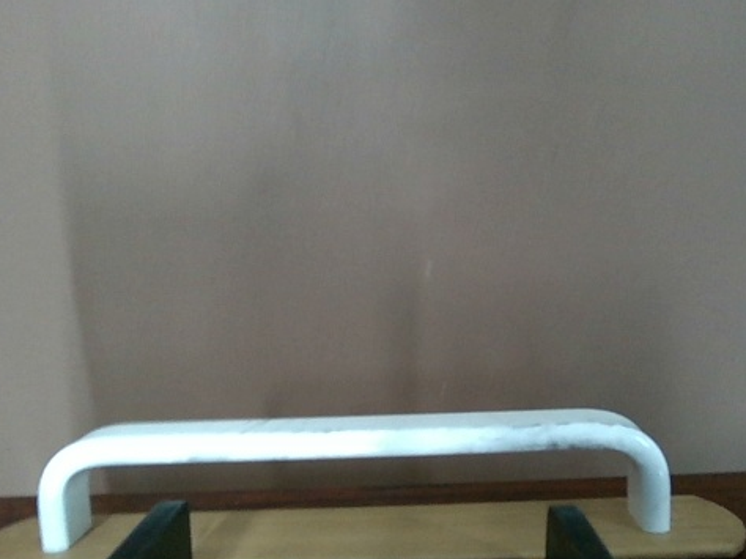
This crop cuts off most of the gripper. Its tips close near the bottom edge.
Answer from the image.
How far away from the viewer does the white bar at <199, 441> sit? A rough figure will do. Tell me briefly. 7 in from the camera.
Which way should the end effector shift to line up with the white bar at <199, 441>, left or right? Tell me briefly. Left.
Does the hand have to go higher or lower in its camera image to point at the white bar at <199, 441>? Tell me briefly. Move up in the image.
